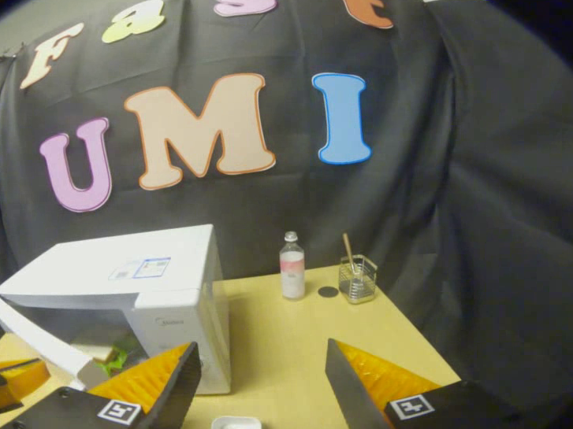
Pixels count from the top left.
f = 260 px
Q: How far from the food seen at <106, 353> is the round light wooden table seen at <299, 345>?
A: Approx. 0.376m
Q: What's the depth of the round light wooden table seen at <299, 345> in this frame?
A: Approx. 0.447m
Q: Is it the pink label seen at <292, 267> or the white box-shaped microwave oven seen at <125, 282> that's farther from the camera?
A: The pink label
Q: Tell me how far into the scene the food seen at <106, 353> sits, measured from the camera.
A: Approx. 0.284m
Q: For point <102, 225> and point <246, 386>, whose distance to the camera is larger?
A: Point <102, 225>
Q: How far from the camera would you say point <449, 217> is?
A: Approx. 0.764m
